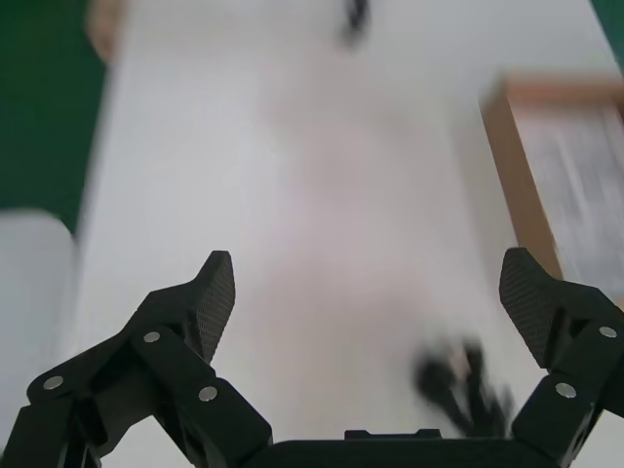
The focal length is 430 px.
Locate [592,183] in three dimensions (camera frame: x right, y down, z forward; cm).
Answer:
(28.8, -5.2, 41.4)

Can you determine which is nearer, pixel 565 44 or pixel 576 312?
pixel 576 312

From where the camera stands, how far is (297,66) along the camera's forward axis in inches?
17.35

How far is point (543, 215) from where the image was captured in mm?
354

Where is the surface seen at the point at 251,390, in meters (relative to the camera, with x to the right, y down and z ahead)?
(-0.043, 0.113, 0.308)

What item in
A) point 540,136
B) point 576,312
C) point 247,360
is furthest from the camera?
point 540,136

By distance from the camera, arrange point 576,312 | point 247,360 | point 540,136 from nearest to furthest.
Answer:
point 576,312
point 247,360
point 540,136

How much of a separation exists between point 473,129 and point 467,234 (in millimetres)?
125

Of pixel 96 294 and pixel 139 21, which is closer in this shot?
pixel 96 294

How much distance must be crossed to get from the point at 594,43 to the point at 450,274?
0.403m

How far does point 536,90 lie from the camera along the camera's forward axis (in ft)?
1.367

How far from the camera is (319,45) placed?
456 mm

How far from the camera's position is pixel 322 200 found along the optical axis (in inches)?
14.90

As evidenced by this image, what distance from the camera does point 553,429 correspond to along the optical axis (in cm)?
6.8

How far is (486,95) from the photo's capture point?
1.504ft

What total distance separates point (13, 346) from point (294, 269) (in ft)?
0.684

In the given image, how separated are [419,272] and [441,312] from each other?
0.125 ft

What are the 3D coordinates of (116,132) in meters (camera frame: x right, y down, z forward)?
(-0.170, -0.089, 0.384)

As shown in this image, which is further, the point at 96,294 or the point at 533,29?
the point at 533,29

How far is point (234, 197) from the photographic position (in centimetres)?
37.0

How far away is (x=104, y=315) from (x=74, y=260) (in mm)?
56

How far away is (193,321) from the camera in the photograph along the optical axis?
11.2cm

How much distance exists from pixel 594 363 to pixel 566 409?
0.058 feet
